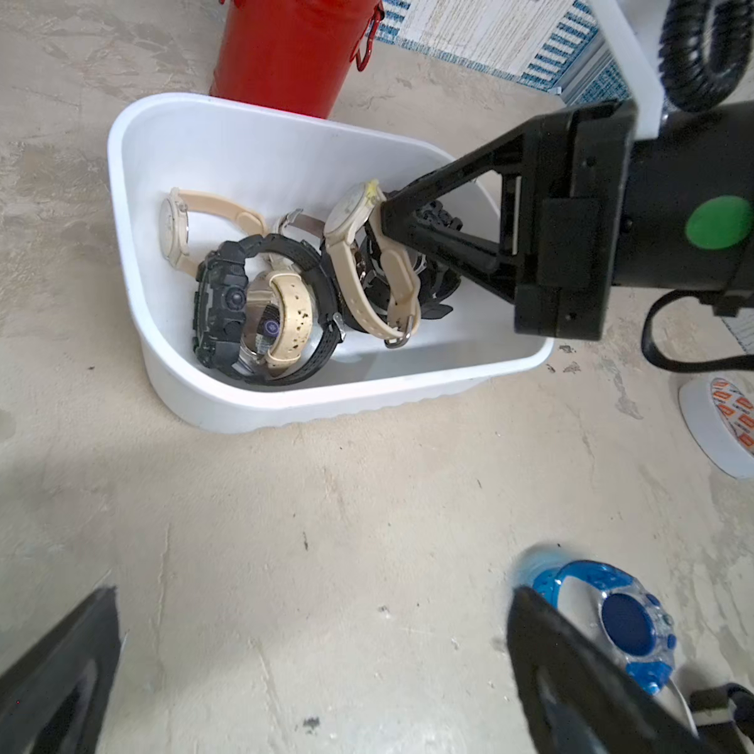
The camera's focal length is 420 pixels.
If the wrist camera were rolled a full turn about its viewing axis before the shot, which side of the cream watch at (355, 210) would the black watch at (220, 296) appear on, right or left?
(A) left (B) right
Answer:
A
If the cream watch at (355, 210) and the black watch at (220, 296) traded places, would the black watch at (220, 296) end up to the right or left of the cream watch at (355, 210)?
(A) left (B) right
Answer:
B
